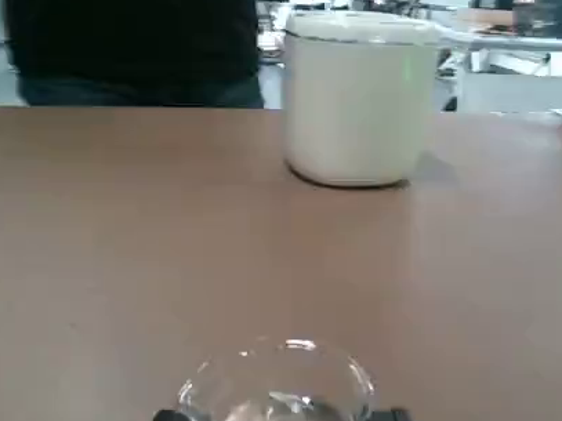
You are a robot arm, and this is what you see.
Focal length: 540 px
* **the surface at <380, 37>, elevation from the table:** 126 millimetres.
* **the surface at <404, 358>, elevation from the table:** 0 millimetres.
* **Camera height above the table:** 168 millimetres.
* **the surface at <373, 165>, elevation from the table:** 21 millimetres.
